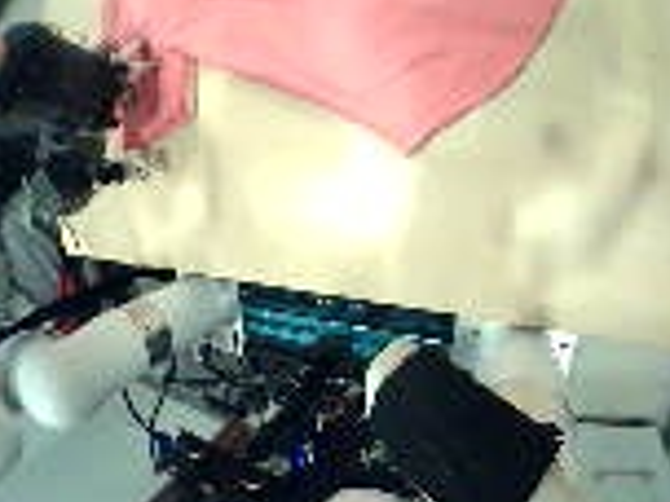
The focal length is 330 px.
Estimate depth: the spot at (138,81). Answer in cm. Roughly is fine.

41

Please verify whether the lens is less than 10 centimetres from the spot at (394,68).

No

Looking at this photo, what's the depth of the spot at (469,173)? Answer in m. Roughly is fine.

0.28

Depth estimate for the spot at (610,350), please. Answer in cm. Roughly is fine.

82

